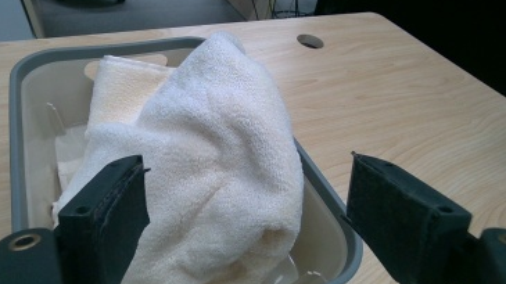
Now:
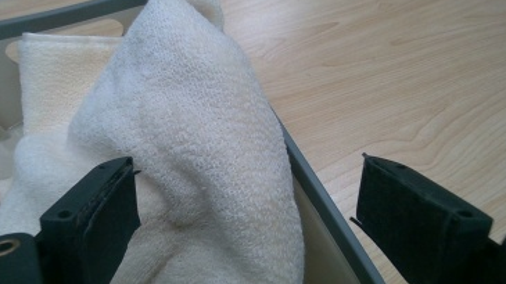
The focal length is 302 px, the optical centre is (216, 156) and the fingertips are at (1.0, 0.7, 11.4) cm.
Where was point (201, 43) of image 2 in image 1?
[245, 63]
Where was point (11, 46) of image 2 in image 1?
[90, 65]
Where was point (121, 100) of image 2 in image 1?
[192, 92]
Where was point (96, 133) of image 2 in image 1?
[176, 109]
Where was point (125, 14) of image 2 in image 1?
[171, 53]
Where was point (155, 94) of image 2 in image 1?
[217, 88]
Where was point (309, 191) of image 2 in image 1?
[312, 177]
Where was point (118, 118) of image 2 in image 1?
[192, 100]
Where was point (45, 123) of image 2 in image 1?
[105, 120]
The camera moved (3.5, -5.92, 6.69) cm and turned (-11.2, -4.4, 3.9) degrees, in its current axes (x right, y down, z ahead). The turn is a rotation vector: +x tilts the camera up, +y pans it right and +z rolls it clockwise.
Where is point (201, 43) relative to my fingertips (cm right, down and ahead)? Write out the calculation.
In image 1: (245, 63)
Lens distortion: small
With the camera's turn undone = (245, 63) rotated by (11.2, 4.4, -3.9) degrees = (263, -11)
Disparity in x = 263 - 201 = 62 px
Pixels from centre = 263 - 216 = 47 px
Depth = (focal length * move right - pixels from centre * move ahead) / disparity = (302 * 3.5 - 47 * 6.69) / 62 = (1057 - 314.43) / 62 = 742.57 / 62 = 12.0 cm
Right of the camera = (x - centre x) * depth / focal length = (201 - 216) * 12.0 / 302 = -0.6 cm
Down from the camera = (y - centre y) * depth / focal length = (43 - 156) * 12.0 / 302 = -4.5 cm
From the fingertips = (right, down, depth) - fingertips = (-0.6, -4.5, 12.0) - (1.0, 0.7, 11.4) = (-1.6, -5.2, 0.6) cm
Between the fingers? no
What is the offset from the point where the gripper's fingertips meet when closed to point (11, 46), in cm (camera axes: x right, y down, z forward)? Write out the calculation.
In image 1: (90, 65)
Lens distortion: small
With the camera's turn undone = (90, 65) rotated by (11.2, 4.4, -3.9) degrees = (100, 9)
Disparity in x = 100 - 11 = 89 px
Pixels from centre = 100 - 216 = -116 px
Depth = (focal length * move right - pixels from centre * move ahead) / disparity = (302 * 3.5 - (-116) * 6.69) / 89 = (1057 - (-776.04)) / 89 = 1833.04 / 89 = 20.6 cm
Right of the camera ≈ -14.1 cm
Down from the camera ≈ -7.7 cm
From the fingertips = (right, down, depth) - fingertips = (-14.1, -7.7, 20.6) - (1.0, 0.7, 11.4) = (-15.1, -8.4, 9.2) cm
Between the fingers? no
